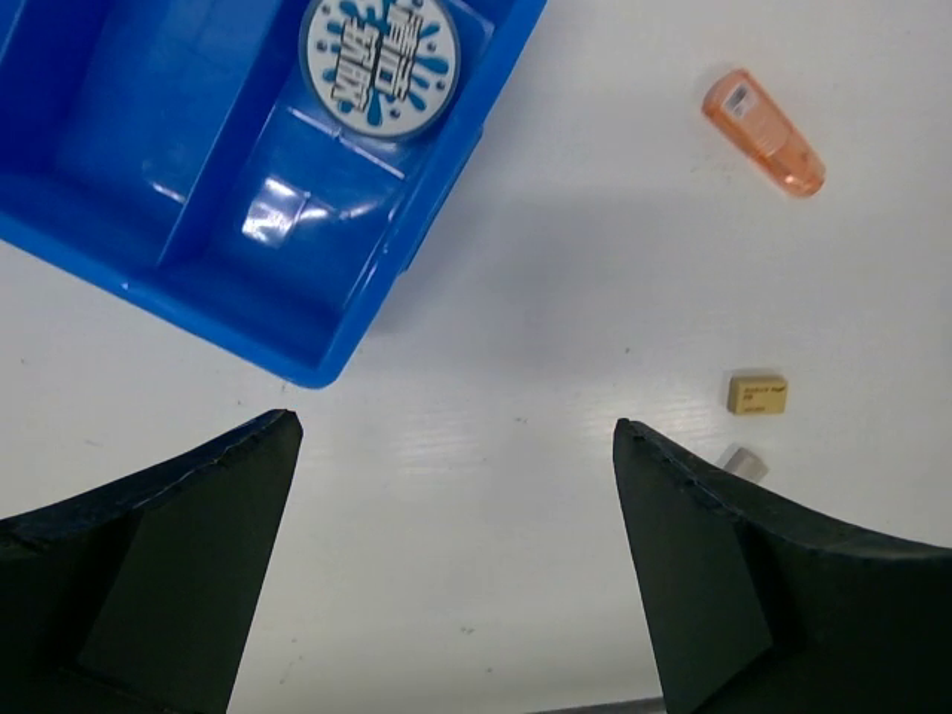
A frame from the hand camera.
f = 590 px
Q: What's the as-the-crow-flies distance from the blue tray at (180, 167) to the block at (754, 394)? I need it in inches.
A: 13.9 in
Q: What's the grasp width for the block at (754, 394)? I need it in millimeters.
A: 24 mm
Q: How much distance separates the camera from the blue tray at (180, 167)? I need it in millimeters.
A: 298 mm
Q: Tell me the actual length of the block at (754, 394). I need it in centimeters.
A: 3.5 cm
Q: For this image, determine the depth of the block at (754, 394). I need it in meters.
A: 0.363 m
